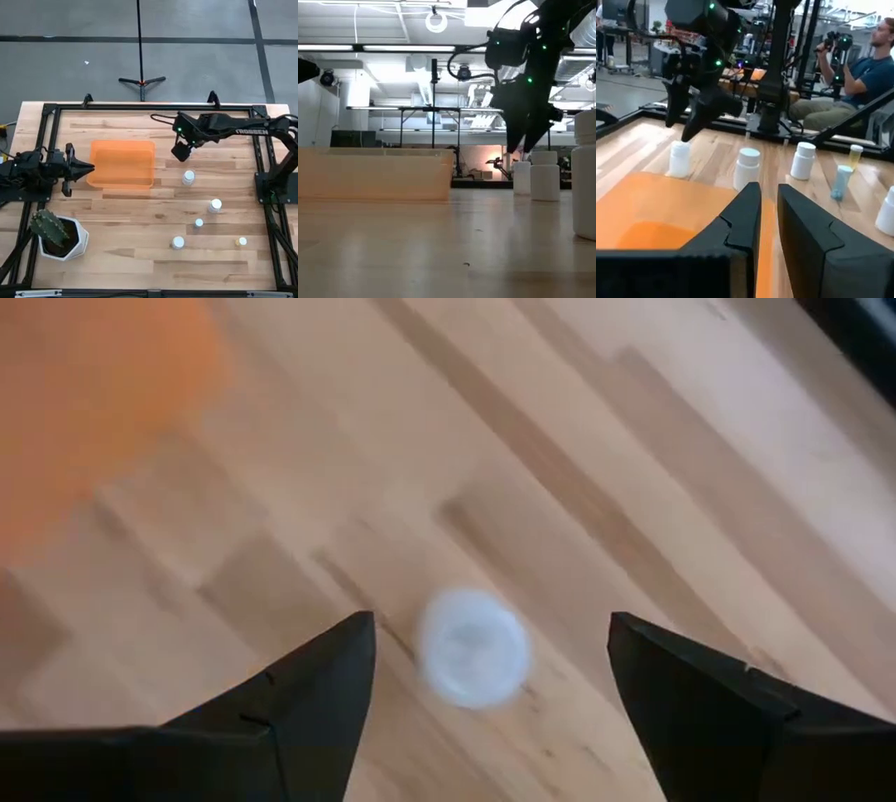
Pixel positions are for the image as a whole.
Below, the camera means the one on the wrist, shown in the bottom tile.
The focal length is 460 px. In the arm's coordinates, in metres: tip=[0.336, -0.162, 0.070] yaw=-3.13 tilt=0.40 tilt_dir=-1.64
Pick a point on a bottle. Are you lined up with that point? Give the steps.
Bottle: pixel (474, 647)
Where the gripper would land: (487, 619)
Error right in the picture ≈ -0.003 m
Error up in the picture ≈ -0.008 m
Picture right, in the arm's axes = (cos(yaw), sin(yaw)) = (cos(-3.13), sin(-3.13)) = (-1.000, -0.012)
Picture up, in the arm's axes = (-sin(yaw), cos(yaw)) = (0.012, -1.000)
Move = error right · picture right + error up · picture up = -0.003 · (-1.000, -0.012) + (-0.008) · (0.012, -1.000) = (0.003, 0.008) m
Goal = tip + move = (0.336, -0.162) + (0.003, 0.008) = (0.339, -0.154) m
Length of the move = √(0.003² + 0.008²) = 0.009 m
Lined up (within 0.02 m)? 0.009 < 0.02, so yes
